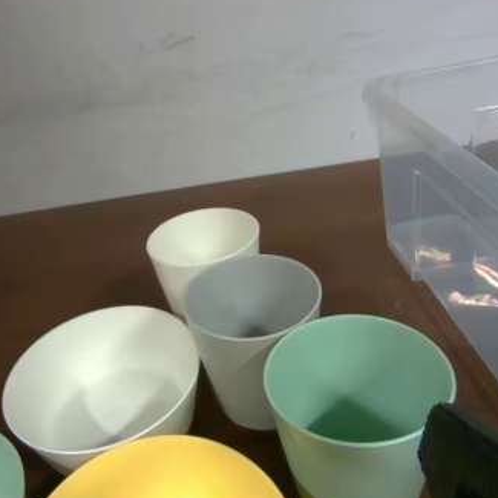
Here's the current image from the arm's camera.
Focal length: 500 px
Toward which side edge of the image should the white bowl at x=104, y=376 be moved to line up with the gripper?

Right.

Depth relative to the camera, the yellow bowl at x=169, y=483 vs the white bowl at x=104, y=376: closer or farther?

Closer.

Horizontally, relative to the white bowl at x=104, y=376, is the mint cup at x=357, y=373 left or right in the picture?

Right.

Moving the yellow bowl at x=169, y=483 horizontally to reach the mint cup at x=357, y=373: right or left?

Right.

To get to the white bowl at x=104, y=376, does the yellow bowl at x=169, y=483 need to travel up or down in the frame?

Up.

